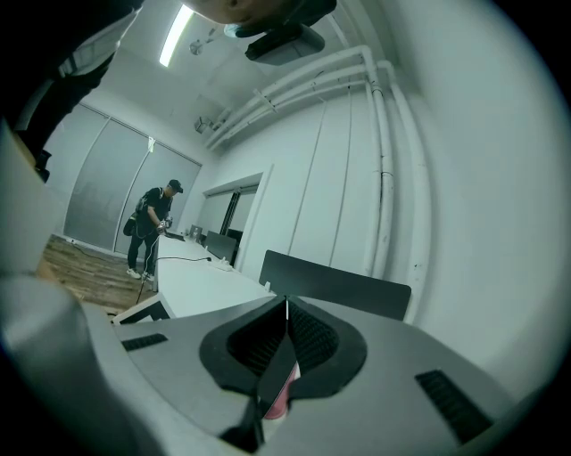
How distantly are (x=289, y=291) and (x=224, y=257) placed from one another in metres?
0.81

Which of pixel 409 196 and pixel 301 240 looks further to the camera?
pixel 301 240

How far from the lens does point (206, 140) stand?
2498mm

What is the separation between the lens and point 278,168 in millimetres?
1272

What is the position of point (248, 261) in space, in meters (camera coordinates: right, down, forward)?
(-0.349, 0.264, 1.174)

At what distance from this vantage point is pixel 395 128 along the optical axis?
2.122 feet

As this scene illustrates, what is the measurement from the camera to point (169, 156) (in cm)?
202.0

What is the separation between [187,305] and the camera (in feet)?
1.24

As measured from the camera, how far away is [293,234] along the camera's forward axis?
0.96 meters

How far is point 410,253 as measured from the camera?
0.47 meters

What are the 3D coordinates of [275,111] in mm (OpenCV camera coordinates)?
(-163, -1627, 1467)

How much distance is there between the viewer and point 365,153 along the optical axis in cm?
77.1

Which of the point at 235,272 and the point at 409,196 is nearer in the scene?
the point at 409,196

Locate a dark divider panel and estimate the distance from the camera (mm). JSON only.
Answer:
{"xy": [335, 285], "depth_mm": 581}

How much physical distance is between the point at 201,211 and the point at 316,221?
2880 millimetres

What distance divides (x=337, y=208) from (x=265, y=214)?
64.5 centimetres

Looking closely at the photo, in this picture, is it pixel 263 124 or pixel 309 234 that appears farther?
pixel 263 124

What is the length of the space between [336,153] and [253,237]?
3.239 feet
